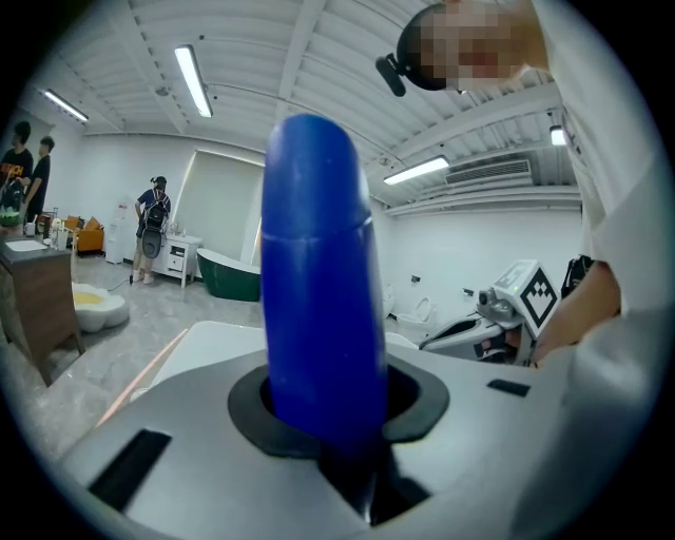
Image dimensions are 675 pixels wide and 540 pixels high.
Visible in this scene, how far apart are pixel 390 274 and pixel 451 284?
1598 millimetres

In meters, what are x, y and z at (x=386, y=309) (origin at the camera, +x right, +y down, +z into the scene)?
(1.135, 0.985, 3.399)

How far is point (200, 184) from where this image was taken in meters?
2.29

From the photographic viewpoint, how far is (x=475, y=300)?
2101 mm

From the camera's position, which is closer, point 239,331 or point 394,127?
point 239,331

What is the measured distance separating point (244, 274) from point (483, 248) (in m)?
3.95

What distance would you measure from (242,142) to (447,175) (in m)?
3.59

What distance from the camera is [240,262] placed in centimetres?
275.8

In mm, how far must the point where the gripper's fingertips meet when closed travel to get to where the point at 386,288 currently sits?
3612

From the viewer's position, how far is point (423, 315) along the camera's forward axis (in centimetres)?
256.3

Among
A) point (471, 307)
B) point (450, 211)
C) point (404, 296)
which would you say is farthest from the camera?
point (404, 296)

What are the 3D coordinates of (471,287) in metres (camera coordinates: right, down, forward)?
(2.304, 0.368, 2.194)

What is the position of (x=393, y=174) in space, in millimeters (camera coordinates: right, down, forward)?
(964, -1520, 2342)

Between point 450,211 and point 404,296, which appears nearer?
point 450,211

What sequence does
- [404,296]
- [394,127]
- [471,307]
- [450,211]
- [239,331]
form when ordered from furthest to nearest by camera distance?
[404,296]
[450,211]
[471,307]
[394,127]
[239,331]

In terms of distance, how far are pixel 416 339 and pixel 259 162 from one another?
445.0 centimetres

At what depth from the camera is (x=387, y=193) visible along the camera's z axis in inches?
141.52

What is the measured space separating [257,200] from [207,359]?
9.680 ft

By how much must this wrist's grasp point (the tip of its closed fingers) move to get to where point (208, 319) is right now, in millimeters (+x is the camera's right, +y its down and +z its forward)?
(-1555, 595, 1458)

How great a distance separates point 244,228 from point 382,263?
3365mm

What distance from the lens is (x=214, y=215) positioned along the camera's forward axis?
252.0 centimetres

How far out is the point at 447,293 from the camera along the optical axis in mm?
2576

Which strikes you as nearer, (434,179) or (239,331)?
(239,331)

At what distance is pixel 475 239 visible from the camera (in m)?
2.25

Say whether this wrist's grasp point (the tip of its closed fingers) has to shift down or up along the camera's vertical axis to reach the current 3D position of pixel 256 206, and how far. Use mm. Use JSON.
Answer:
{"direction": "up", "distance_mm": 1232}

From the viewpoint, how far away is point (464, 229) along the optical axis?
2446 millimetres

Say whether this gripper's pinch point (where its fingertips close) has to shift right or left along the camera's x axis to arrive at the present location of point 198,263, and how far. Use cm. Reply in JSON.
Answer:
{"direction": "left", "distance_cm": 215.4}
